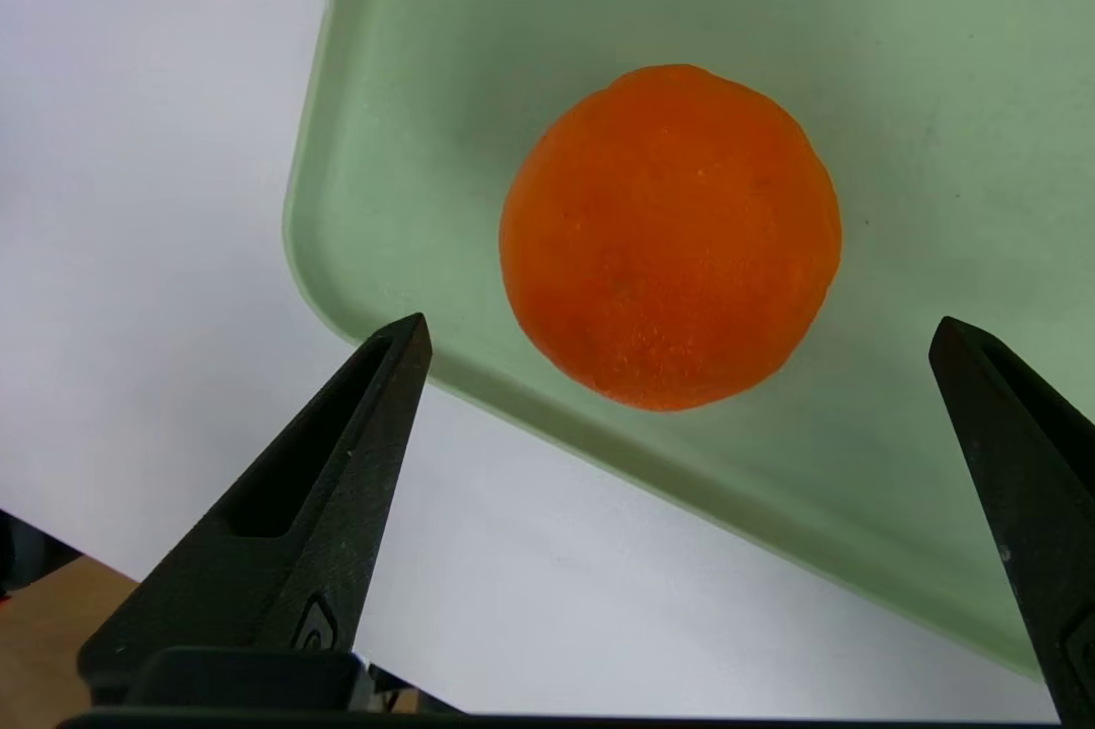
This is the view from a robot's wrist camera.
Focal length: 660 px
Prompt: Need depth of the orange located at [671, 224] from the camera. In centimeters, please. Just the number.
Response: 11.7

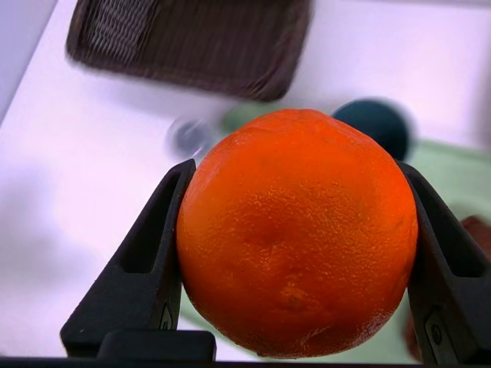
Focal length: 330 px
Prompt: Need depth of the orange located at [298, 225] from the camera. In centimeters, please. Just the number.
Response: 7.5

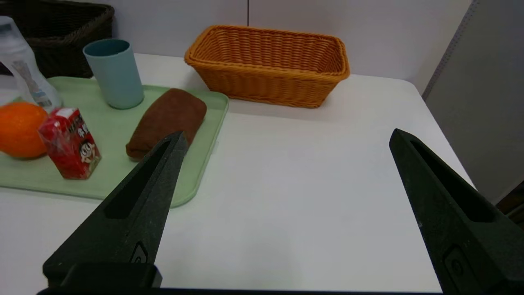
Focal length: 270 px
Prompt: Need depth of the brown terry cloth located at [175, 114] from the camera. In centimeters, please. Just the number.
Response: 39.4

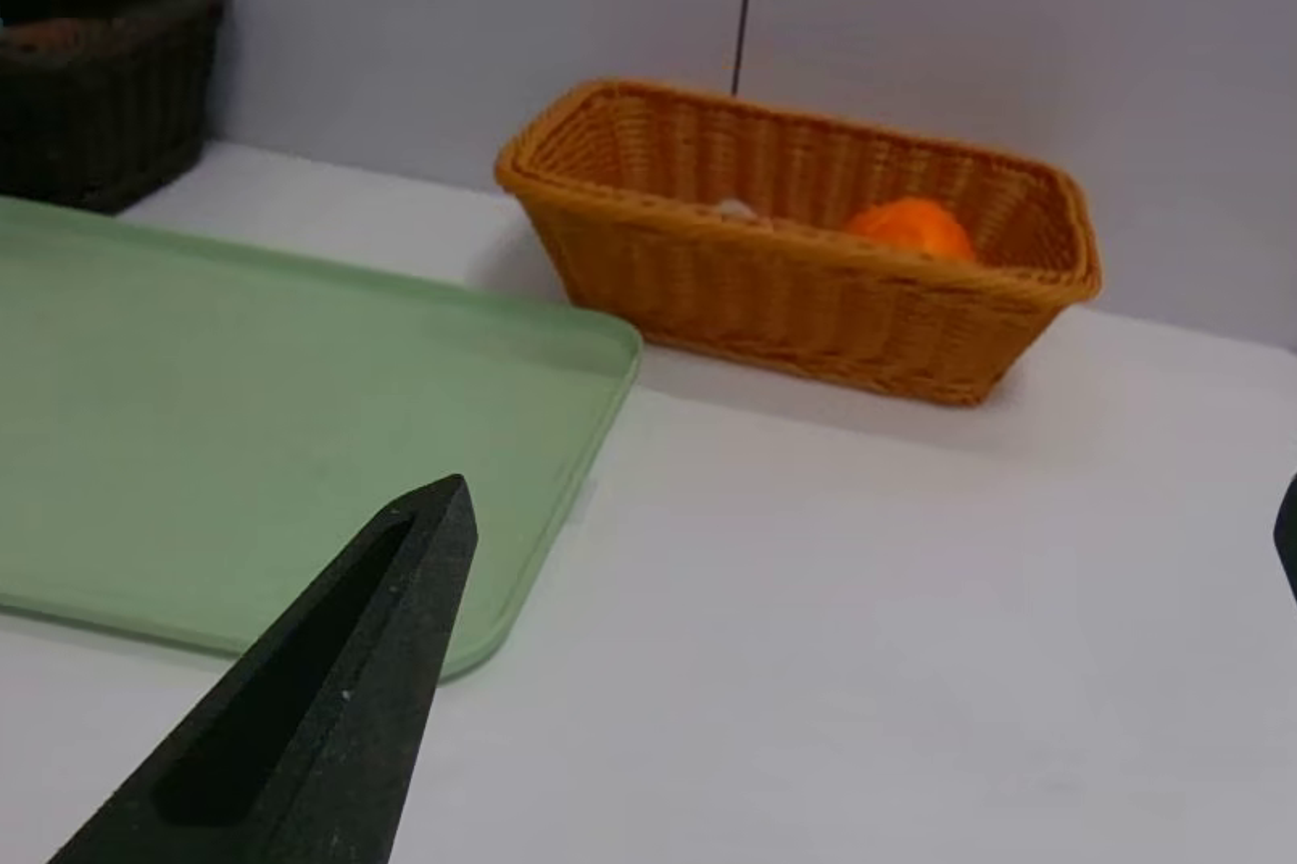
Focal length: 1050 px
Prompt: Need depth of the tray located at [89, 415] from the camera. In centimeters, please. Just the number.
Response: 42.7

